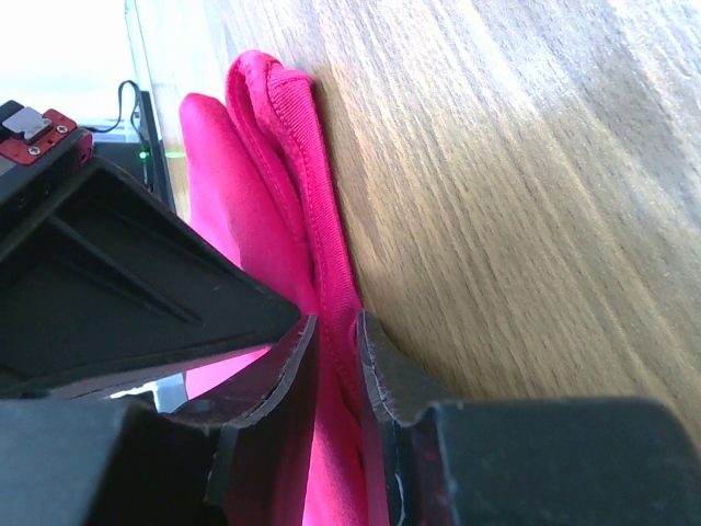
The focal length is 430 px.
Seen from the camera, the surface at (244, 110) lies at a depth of 16.4 centimeters.
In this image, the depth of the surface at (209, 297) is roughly 13.6 centimeters.
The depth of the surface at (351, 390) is 14.8 centimeters.
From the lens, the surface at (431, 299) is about 11.9 centimeters away.
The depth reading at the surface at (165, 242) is 13.5 centimeters.
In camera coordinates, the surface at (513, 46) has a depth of 8.7 centimeters.
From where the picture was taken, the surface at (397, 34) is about 11.5 centimeters away.
